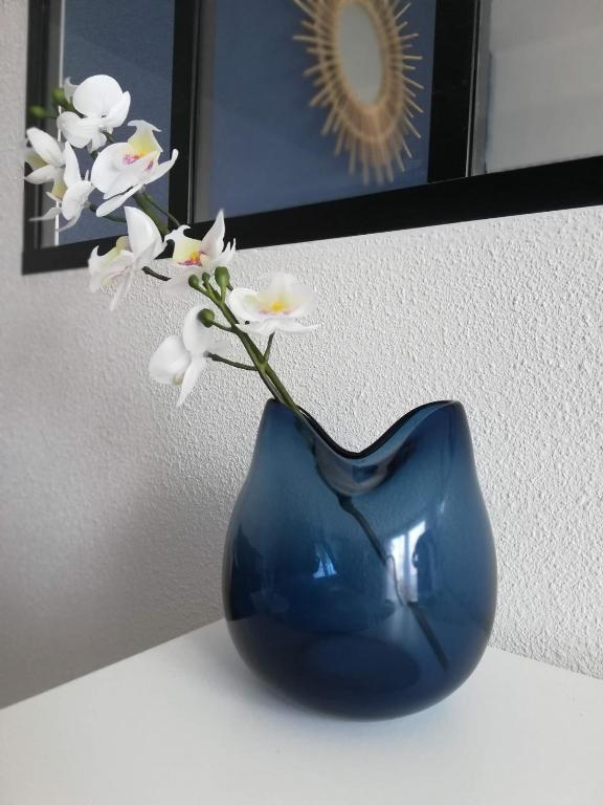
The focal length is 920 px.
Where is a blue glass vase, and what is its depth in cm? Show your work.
Position in the image: (361, 564)
Edges: (355, 715), (367, 448)
Size in pixels = √((367 − 355)² + (715 − 448)²) = 267 px
Physical size ≈ 17.9 cm
Distance from the camera = focal length × physical size / size in pixels = 920 × 17.9 / 267 = 61.7 cm
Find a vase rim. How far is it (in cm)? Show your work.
Position in the image: (377, 441)
Edges: (266, 406), (461, 408)
Size in pixels = √((461 − 266)² + (408 − 406)²) = 195 px
Physical size ≈ 14.0 cm
Distance from the camera = focal length × physical size / size in pixels = 920 × 14.0 / 195 = 66.1 cm
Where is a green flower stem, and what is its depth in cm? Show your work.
Position in the image: (245, 341)
Edges: (136, 194), (304, 418)
Size in pixels = √((304 − 136)² + (418 − 194)²) = 280 px
Physical size ≈ 19.6 cm
Distance from the camera = focal length × physical size / size in pixels = 920 × 19.6 / 280 = 64.4 cm
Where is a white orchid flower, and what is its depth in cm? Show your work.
Position in the image: (126, 256)
Edges: (94, 290), (150, 218)
Size in pixels = √((150 − 94)² + (290 − 218)²) = 91 px
Physical size ≈ 6.3 cm
Distance from the camera = focal length × physical size / size in pixels = 920 × 6.3 / 91 = 63.7 cm
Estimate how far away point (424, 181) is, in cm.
82.4
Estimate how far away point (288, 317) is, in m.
0.611
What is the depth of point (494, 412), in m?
0.758
